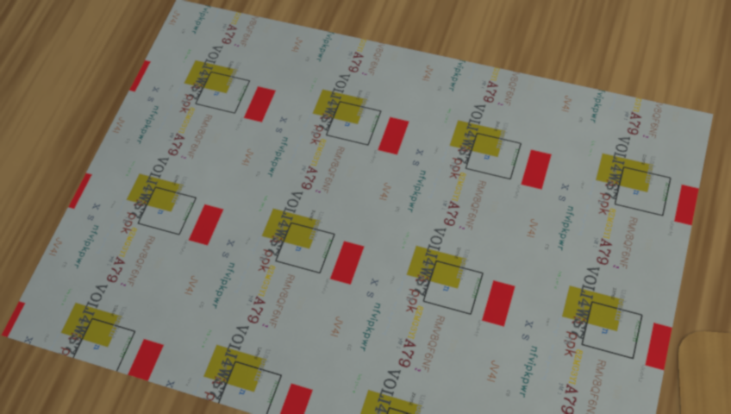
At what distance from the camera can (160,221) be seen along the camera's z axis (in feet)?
1.538

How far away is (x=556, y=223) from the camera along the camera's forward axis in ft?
1.480

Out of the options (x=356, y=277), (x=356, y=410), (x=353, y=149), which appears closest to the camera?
(x=356, y=410)

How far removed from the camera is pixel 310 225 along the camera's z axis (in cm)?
46.1

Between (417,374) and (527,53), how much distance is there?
18.6 cm

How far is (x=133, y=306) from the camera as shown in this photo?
0.448 meters

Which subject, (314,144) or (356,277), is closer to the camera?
(356,277)

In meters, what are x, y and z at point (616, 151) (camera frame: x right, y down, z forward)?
(0.124, -0.028, 0.467)

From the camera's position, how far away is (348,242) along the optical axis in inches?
17.92

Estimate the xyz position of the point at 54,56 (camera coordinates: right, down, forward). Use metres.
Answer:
(-0.172, -0.083, 0.524)

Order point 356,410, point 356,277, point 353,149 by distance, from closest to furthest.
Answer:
point 356,410 < point 356,277 < point 353,149

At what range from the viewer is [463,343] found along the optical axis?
42.7 cm

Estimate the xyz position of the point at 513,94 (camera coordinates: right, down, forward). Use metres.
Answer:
(0.076, -0.058, 0.488)

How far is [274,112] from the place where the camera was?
49.4cm

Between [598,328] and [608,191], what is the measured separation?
0.071 meters

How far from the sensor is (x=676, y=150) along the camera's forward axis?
465 mm

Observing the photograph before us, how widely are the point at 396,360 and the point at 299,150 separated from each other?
12.2cm

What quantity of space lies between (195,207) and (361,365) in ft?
0.389

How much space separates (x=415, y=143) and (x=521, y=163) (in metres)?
0.054

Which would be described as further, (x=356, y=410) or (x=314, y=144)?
(x=314, y=144)

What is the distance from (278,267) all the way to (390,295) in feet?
0.183

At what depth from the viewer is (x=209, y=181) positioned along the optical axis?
477 millimetres

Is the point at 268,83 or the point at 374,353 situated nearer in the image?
the point at 374,353
